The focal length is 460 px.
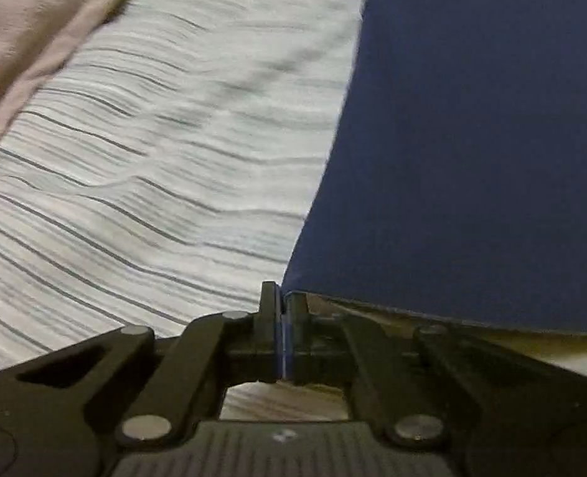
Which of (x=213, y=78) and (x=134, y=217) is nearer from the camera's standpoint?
(x=134, y=217)

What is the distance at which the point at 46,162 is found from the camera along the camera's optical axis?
21.7 cm

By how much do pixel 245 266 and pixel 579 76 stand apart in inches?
7.15

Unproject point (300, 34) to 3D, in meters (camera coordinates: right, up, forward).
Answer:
(0.005, 0.119, 0.250)

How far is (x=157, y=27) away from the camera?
0.275 metres

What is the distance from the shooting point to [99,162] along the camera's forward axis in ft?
0.725

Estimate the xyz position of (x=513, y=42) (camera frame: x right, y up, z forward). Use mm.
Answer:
(110, 94, 193)

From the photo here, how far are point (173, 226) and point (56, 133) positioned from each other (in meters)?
0.096

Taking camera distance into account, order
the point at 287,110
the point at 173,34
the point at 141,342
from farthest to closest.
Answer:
1. the point at 173,34
2. the point at 287,110
3. the point at 141,342

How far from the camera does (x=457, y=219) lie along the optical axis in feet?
0.568

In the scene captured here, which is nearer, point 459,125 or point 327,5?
point 459,125

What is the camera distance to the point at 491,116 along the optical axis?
0.602ft

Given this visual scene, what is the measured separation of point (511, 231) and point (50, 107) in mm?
253

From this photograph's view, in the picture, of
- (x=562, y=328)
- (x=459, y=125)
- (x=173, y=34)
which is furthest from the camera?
(x=173, y=34)

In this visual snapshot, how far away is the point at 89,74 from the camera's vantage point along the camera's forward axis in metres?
0.252

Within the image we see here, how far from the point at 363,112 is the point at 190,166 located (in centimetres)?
8.7

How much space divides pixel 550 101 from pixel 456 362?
156mm

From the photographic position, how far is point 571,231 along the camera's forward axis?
163 mm

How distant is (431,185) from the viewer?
179mm

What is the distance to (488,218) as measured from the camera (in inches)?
6.75

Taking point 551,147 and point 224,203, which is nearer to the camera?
point 551,147

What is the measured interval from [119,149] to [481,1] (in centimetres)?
21.0

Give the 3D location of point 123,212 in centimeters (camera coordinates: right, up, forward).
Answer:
(-8.1, 1.1, 20.8)
